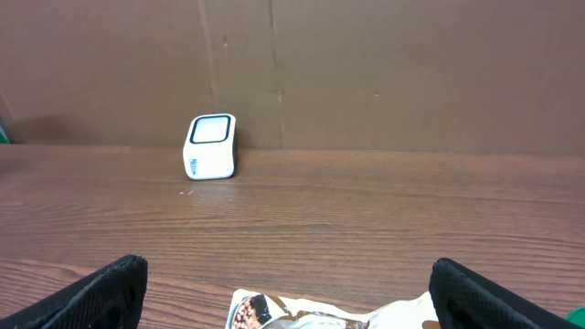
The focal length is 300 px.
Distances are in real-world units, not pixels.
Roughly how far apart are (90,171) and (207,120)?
279mm

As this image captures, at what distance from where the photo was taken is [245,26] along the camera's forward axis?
1.831 feet

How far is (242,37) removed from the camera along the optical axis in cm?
56.8

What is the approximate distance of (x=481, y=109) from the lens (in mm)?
529

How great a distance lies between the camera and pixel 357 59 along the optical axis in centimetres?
54.0

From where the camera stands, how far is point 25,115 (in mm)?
792

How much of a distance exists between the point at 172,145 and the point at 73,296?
27.57 inches

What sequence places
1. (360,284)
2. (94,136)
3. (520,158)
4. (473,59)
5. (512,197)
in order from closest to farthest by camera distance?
(360,284), (512,197), (473,59), (520,158), (94,136)

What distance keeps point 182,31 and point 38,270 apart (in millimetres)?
466

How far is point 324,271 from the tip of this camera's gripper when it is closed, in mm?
254

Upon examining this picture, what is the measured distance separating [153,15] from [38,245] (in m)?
0.454

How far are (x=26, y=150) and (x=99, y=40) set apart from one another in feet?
1.241

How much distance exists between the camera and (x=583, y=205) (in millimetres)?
403

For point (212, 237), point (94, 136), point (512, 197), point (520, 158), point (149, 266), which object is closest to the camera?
point (149, 266)

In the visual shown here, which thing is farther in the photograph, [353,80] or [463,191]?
[353,80]

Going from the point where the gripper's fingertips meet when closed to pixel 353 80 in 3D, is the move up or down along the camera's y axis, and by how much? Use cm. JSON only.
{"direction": "up", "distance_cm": 19.0}

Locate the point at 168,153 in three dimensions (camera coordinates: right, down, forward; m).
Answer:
(-0.276, -0.021, 0.674)

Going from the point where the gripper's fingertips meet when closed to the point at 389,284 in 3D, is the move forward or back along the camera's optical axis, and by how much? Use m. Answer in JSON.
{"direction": "forward", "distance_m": 0.213}

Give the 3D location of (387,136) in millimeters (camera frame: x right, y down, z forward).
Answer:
(194, -53, 591)

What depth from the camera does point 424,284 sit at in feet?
0.999

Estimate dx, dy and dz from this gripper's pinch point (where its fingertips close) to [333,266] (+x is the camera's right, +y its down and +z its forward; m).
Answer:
(0.050, 0.083, 0.242)

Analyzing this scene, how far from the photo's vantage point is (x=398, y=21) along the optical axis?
0.498 m

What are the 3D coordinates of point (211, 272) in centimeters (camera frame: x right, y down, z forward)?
(-9.0, 12.6, 34.1)

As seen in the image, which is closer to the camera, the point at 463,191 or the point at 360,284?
the point at 360,284

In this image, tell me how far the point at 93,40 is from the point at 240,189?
487mm

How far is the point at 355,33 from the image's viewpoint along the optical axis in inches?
20.54

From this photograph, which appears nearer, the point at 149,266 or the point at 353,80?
the point at 149,266
